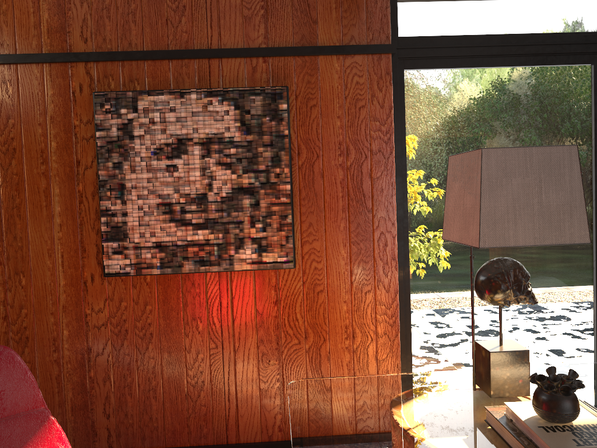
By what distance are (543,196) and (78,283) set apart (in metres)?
2.08

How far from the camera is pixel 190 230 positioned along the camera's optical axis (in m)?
2.45

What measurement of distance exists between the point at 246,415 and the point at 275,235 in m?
0.91

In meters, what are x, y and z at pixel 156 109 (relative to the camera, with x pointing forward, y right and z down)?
(2.41, -0.66, -0.53)

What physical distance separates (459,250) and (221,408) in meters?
1.44

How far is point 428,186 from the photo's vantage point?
8.66ft

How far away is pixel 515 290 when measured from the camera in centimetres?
152

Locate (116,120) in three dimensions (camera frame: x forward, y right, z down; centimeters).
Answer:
(240, -85, -48)

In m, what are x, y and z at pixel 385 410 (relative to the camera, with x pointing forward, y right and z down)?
(1.48, 0.25, 0.53)

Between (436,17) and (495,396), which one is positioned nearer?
(495,396)

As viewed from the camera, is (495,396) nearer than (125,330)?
Yes

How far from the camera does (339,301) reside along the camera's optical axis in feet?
8.41

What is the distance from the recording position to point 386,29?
2508 millimetres

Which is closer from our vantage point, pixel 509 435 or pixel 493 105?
pixel 509 435

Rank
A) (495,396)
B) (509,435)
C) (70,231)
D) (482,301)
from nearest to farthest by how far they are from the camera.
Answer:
1. (509,435)
2. (495,396)
3. (70,231)
4. (482,301)

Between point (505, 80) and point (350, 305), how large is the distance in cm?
139

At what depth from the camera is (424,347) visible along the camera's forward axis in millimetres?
2680

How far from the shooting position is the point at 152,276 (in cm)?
252

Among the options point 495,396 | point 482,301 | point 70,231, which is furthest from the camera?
point 482,301

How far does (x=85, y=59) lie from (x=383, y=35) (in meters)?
1.42

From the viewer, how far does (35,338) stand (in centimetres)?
251

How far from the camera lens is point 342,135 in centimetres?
252

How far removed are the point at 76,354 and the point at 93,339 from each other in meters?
0.11
